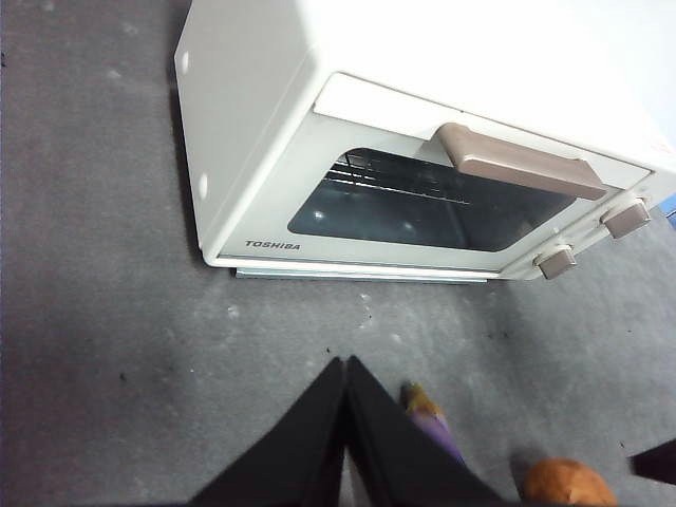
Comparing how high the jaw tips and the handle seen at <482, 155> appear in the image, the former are lower.
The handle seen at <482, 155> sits 7 in from the gripper's fingertips.
